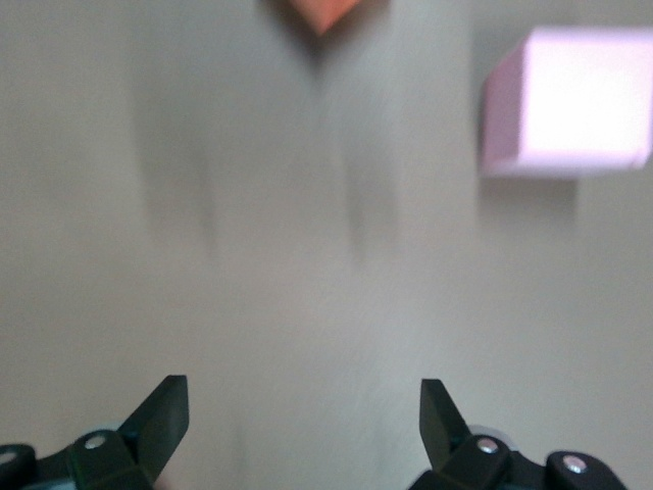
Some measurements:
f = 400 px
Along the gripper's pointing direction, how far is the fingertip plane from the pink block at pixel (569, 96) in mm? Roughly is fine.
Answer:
Approximately 39 mm.
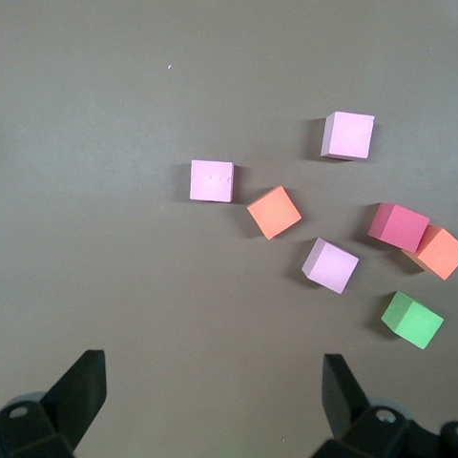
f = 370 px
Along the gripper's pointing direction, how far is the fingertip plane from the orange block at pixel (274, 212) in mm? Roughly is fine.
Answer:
Approximately 409 mm.
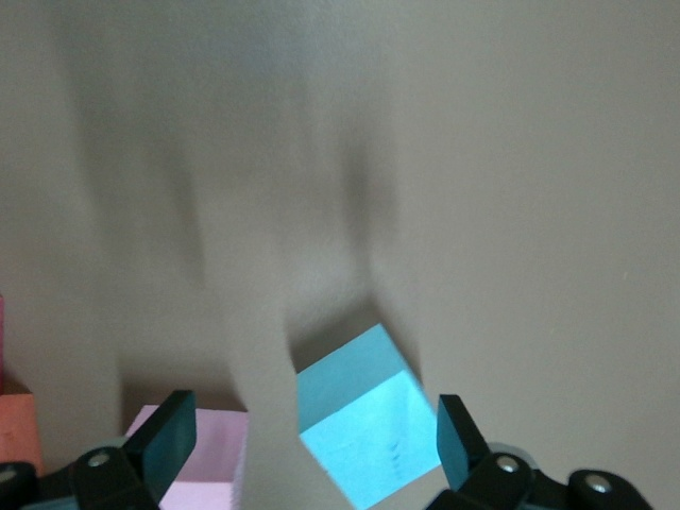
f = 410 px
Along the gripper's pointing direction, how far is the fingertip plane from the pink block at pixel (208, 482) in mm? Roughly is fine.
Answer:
Approximately 30 mm.
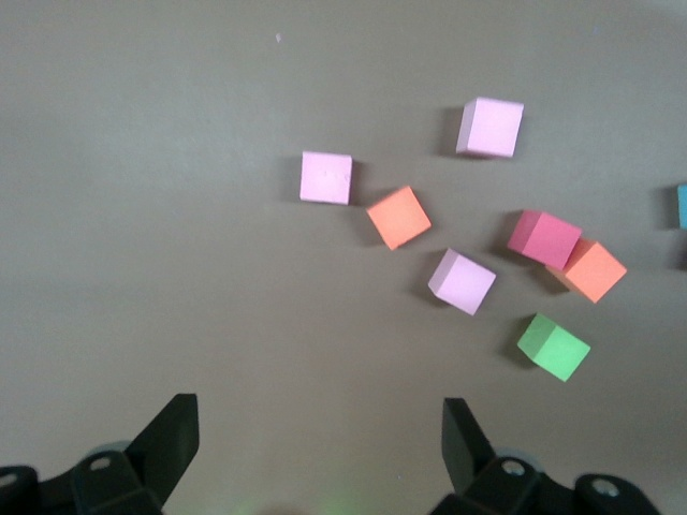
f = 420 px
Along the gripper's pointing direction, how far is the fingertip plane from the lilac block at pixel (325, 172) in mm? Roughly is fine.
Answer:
Approximately 378 mm.
